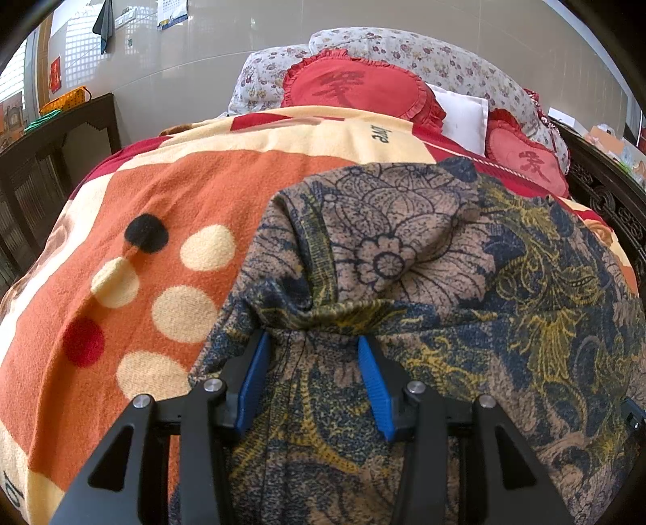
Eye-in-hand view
Distance from camera to pixel (326, 86): does it exceed 40 in? Return a boolean.

False

Which is nearer to us in this shot, pixel (160, 395) or pixel (366, 228)?

Pixel (160, 395)

Tell me if pixel (231, 340) is beyond 2.9 in from the camera. Return a boolean.

True

Can you tell how far pixel (244, 404) is from the camera?

2.7 in

what is distance between pixel (326, 86) and pixel (330, 286)

22.7 in

the camera and pixel (144, 316) less than 6 in apart? Return a boolean.

True

What's the camera depth reading for pixel (330, 286)?

4.0 in

Measure pixel (244, 404) to pixel (366, 228), straight line.

3.5 in

